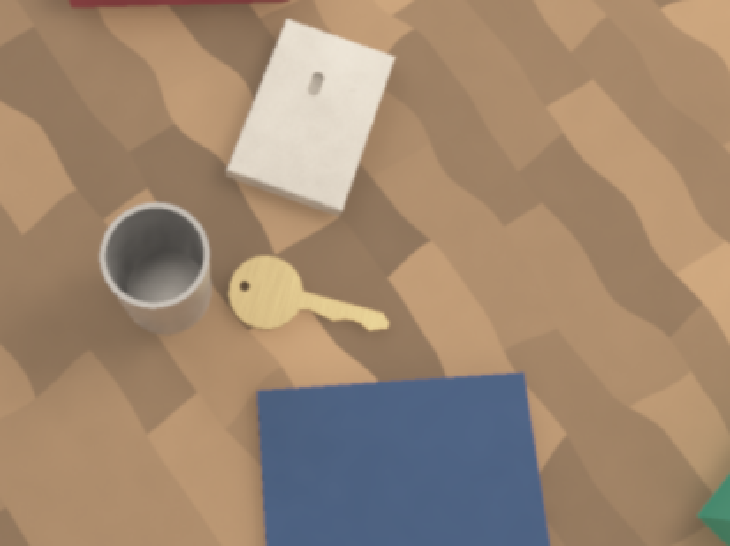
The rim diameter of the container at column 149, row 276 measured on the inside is 3.0 cm.
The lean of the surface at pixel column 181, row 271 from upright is 90°.
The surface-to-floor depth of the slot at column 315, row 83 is 0.4 cm.
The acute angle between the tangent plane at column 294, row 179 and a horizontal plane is 0°.
